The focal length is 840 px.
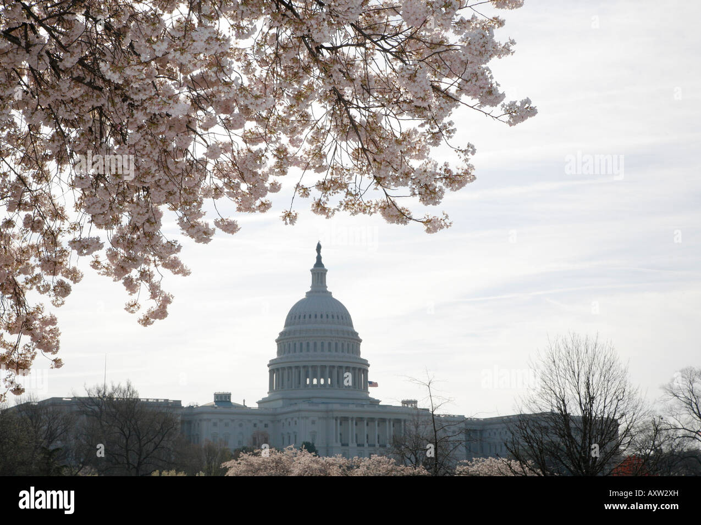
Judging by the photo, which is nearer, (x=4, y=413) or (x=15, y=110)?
(x=15, y=110)

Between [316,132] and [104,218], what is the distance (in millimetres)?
3370

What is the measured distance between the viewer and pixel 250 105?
1031 centimetres

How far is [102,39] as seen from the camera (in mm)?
10711

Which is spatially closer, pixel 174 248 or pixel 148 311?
pixel 174 248

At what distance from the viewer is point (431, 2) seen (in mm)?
9651

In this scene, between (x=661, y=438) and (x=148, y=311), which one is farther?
(x=661, y=438)

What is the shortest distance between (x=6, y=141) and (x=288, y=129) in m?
4.64

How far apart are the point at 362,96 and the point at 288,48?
1.14m

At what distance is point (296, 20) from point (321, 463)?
37.9 metres

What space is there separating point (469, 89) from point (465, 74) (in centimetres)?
20

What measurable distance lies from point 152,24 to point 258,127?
2.48m

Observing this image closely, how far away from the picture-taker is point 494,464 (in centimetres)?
4011

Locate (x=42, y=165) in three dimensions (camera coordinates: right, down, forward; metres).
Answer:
(-5.01, -1.58, 13.61)

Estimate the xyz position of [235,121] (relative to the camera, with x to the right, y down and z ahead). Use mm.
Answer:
(-1537, -1884, 11137)

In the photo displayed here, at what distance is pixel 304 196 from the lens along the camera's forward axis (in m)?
12.0

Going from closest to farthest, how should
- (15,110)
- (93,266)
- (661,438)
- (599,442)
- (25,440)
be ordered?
(15,110)
(93,266)
(599,442)
(25,440)
(661,438)

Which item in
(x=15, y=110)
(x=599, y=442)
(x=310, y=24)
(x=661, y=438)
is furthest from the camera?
(x=661, y=438)

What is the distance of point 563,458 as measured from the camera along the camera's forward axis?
111 feet

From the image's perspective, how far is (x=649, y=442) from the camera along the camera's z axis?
52.8m

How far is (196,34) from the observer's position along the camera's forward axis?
933 centimetres

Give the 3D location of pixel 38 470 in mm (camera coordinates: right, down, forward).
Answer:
(-17487, 11683, 46835)

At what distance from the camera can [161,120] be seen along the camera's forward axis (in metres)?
10.6
